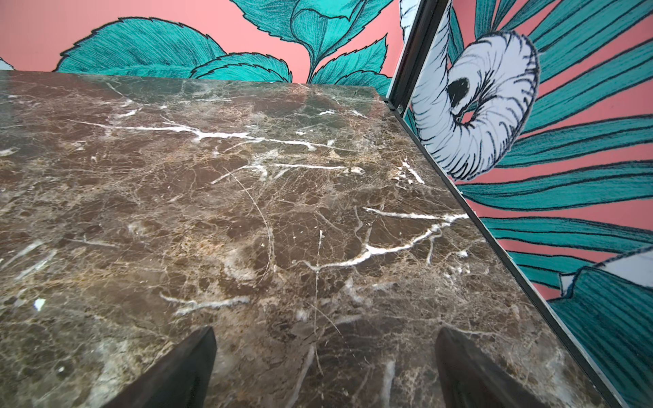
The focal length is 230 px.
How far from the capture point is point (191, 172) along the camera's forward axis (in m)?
0.235

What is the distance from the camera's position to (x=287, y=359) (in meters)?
0.147

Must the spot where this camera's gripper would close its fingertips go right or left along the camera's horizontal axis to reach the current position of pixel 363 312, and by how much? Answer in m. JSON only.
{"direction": "right", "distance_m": 0.029}

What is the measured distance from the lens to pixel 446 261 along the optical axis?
0.211 metres

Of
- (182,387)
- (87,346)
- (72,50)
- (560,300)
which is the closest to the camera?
(182,387)

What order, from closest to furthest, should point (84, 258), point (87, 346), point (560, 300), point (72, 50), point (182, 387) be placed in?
1. point (182, 387)
2. point (87, 346)
3. point (84, 258)
4. point (560, 300)
5. point (72, 50)

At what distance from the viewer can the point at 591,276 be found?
0.213 meters

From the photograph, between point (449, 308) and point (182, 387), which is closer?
point (182, 387)

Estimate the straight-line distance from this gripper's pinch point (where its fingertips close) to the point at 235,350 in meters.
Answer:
0.083

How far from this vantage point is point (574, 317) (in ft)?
0.751

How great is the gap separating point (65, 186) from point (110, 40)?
0.788ft

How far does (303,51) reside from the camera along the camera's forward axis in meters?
0.380

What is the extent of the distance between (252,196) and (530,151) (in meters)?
0.308

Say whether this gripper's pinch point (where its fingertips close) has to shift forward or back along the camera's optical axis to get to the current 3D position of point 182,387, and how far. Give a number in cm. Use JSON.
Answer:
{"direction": "back", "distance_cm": 2.0}

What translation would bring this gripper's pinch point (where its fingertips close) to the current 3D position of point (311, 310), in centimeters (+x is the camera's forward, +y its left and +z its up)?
(7.3, 0.9, -1.8)

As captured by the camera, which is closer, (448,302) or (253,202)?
(448,302)

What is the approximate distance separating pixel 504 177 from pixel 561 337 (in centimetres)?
16.6

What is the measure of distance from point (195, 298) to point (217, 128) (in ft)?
0.660

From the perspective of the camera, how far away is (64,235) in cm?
17.7

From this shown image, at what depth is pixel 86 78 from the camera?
1.036 ft

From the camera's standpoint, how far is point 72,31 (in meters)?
0.305

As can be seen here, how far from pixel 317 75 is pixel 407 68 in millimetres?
163

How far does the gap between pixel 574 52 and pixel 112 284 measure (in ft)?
1.410

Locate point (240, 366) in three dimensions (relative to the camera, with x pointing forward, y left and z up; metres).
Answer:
(0.142, 0.051, -0.090)

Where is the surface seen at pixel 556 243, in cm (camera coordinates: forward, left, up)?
(23.8, -24.3, -3.3)

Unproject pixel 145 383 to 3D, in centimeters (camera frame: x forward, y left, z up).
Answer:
(6.5, 5.1, -4.6)

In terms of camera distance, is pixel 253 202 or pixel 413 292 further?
pixel 253 202
